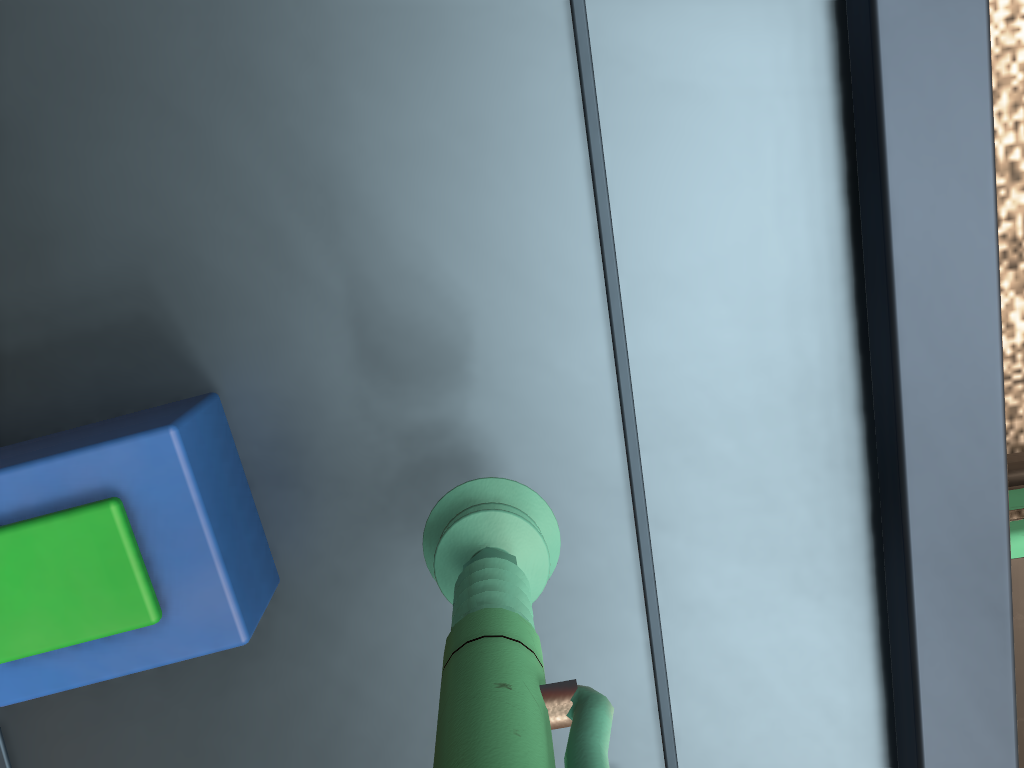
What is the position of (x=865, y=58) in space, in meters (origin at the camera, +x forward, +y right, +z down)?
(0.244, 0.090, -0.083)

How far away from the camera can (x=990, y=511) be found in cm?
26.4

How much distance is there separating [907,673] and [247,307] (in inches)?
8.51

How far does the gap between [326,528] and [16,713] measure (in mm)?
111

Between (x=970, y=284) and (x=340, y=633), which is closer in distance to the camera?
(x=970, y=284)

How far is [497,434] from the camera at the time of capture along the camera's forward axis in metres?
0.27

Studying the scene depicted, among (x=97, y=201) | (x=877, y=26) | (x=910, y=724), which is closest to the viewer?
(x=877, y=26)

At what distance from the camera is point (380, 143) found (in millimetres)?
257

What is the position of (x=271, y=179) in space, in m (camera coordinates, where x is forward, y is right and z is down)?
(0.258, -0.065, -0.055)

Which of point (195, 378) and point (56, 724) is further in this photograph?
point (56, 724)

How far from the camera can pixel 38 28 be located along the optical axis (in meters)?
0.25

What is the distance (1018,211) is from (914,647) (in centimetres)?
93.8

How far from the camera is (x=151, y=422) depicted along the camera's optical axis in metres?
0.24

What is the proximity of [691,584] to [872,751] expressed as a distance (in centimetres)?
8.1

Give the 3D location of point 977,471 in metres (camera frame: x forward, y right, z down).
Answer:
(0.261, 0.127, 0.024)

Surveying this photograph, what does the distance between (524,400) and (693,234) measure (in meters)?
0.07

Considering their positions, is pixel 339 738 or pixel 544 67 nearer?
pixel 544 67

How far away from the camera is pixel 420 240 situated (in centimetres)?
26.2

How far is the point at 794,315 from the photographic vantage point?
270 mm

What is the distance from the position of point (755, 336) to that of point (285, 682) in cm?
17.2

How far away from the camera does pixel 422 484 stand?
277 mm

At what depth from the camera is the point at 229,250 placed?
261mm

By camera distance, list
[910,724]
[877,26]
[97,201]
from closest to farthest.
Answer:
[877,26], [97,201], [910,724]
